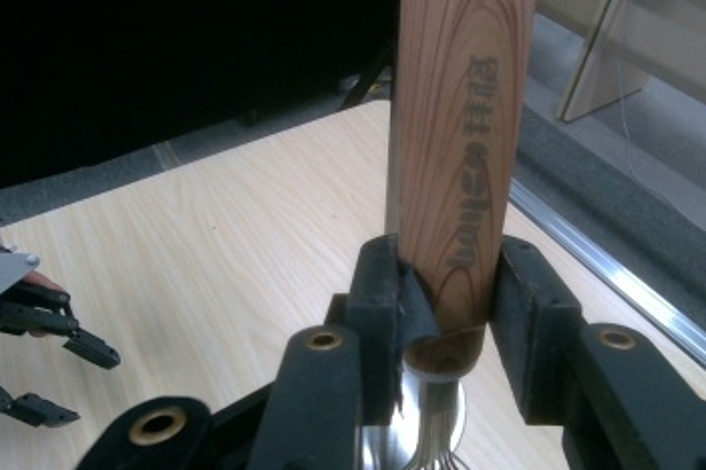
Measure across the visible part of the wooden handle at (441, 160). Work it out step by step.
True span ≈ 2.2 cm
Opposite edges: (397, 156), (512, 168)
Span in the image = √((512 − 397)² + (168 − 156)²) = 116 px
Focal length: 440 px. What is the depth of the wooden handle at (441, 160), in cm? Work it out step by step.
Depth = focal length × true span / span in the image = 440 × 2.2 / 116 = 8.3 cm
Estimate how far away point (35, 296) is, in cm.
33.2
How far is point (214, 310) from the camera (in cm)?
44.5
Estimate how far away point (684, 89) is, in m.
1.346
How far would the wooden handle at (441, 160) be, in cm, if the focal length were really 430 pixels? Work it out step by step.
Depth = focal length × true span / span in the image = 430 × 2.2 / 116 = 8.2 cm
